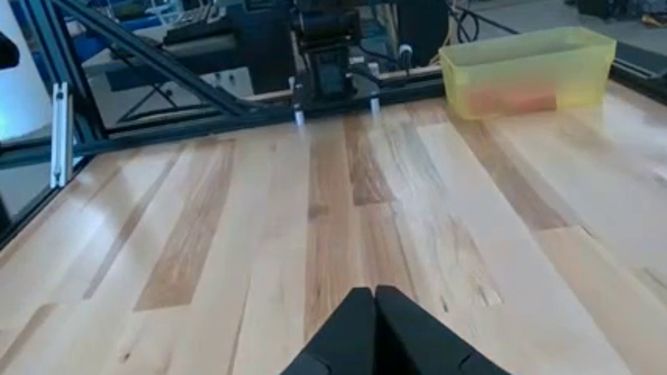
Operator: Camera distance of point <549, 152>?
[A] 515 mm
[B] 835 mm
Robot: [A]
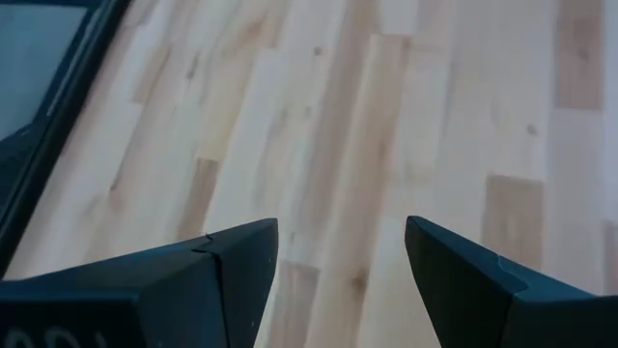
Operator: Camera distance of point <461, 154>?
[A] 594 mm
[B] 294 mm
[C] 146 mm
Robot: [B]
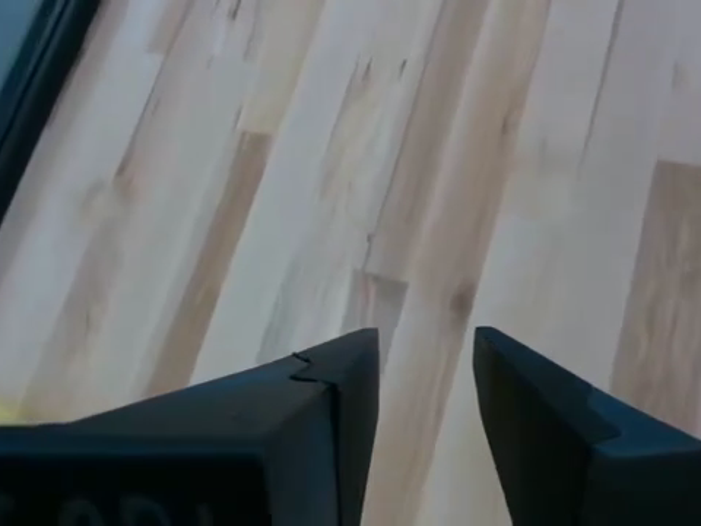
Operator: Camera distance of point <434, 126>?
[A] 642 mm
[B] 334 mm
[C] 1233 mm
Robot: [B]
